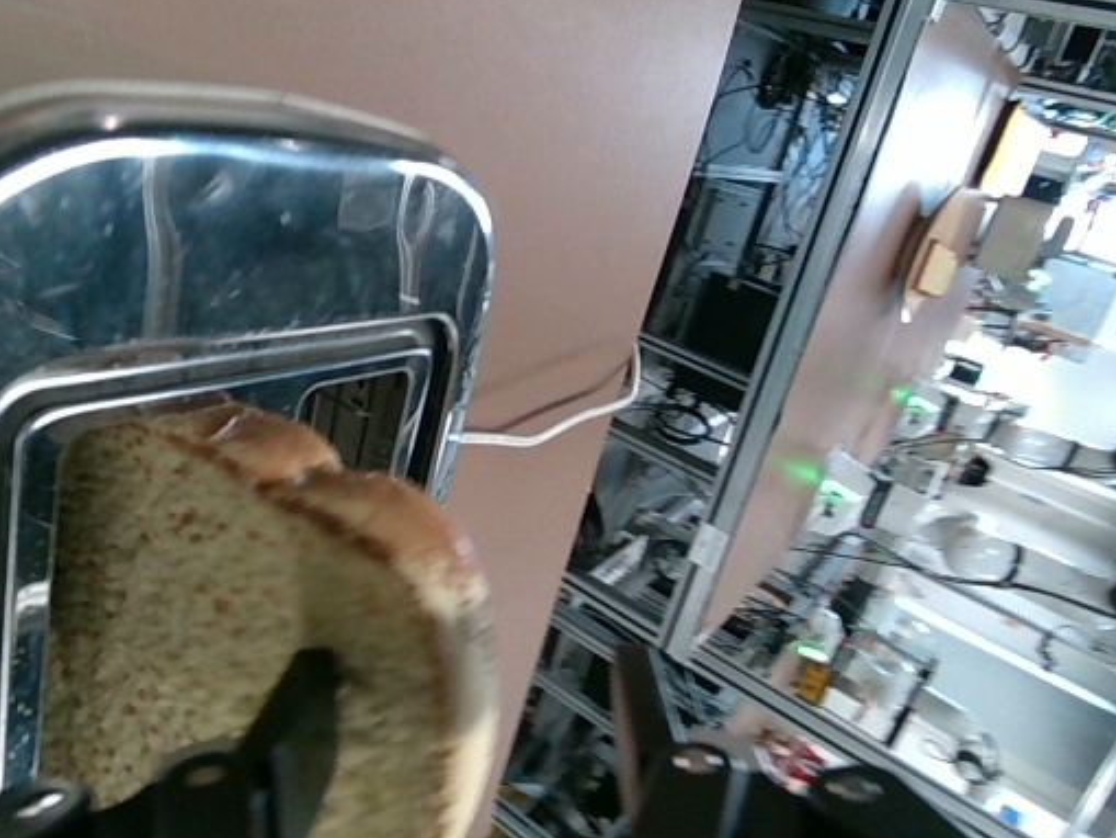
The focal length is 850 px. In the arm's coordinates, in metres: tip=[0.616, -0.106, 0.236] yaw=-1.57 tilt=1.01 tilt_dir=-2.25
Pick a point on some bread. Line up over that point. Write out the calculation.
Bread: at (244, 661)
Where the gripper would land: (476, 685)
Offset right in the image: about -0.026 m
Offset up in the image: about 0.006 m
Image right, in the arm's axes = (cos(yaw), sin(yaw)) = (cos(-1.57), sin(-1.57)) = (0.001, -1.000)
Image up, in the arm's axes = (-sin(yaw), cos(yaw)) = (1.000, 0.001)
Move = offset right * image right + offset up * image up = -0.026 * (0.001, -1.000) + 0.006 * (1.000, 0.001) = (0.006, 0.026) m
Goal = tip + move = (0.616, -0.106) + (0.006, 0.026) = (0.622, -0.080) m
Length of the move = sqrt(0.006^2 + 0.026^2) = 0.027 m
Lined up to begin with (within 0.02 m)? 0.027 >= 0.02, so no
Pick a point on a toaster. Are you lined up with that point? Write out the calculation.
Toaster: at (156, 286)
Where the gripper would land: (476, 685)
Offset right in the image: about -0.009 m
Offset up in the image: about 0.074 m
Image right, in the arm's axes = (cos(yaw), sin(yaw)) = (cos(-1.57), sin(-1.57)) = (0.001, -1.000)
Image up, in the arm's axes = (-sin(yaw), cos(yaw)) = (1.000, 0.001)
Move = offset right * image right + offset up * image up = -0.009 * (0.001, -1.000) + 0.074 * (1.000, 0.001) = (0.074, 0.009) m
Goal = tip + move = (0.616, -0.106) + (0.074, 0.009) = (0.690, -0.097) m
Length of the move = sqrt(0.074^2 + 0.009^2) = 0.075 m
Lined up (within 0.02 m)? 0.075 >= 0.02, so no
